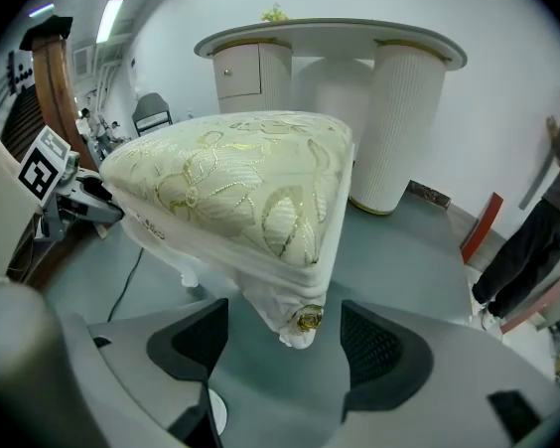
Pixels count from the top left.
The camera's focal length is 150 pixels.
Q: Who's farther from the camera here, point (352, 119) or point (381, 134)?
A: point (352, 119)
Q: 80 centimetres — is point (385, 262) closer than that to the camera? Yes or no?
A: yes
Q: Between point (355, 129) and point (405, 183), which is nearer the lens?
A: point (405, 183)
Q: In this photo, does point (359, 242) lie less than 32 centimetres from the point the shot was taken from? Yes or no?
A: no
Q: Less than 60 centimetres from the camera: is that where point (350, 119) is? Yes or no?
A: no
